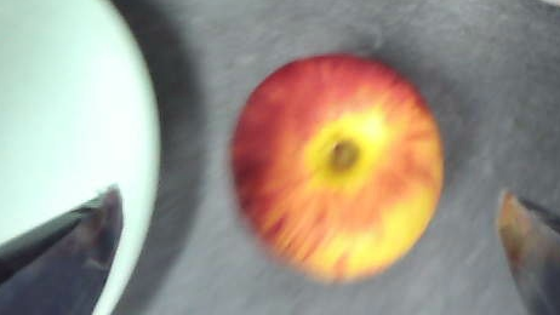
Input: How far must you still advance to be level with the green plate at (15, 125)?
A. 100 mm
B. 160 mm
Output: A
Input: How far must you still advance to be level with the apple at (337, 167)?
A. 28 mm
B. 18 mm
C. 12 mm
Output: A
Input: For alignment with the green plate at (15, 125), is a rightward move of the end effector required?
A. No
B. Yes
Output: A
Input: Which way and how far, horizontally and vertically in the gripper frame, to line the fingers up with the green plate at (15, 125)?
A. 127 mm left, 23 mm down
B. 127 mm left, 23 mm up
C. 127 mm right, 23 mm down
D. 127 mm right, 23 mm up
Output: A
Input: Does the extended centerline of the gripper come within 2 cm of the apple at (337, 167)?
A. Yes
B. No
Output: A
